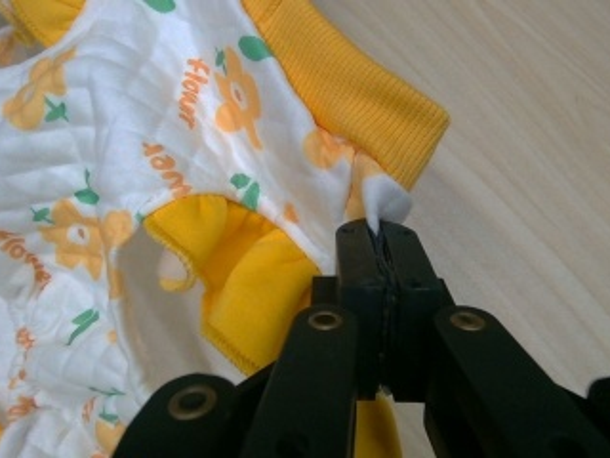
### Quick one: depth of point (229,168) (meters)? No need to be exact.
Its depth is about 0.13 m.

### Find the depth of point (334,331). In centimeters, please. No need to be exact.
Approximately 7 cm.

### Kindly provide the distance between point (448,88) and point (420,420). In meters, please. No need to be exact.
0.15 m or so.

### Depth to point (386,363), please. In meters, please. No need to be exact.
0.08 m from the camera.

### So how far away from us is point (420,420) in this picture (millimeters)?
I'd estimate 153 mm.

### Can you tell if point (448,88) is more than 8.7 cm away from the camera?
yes

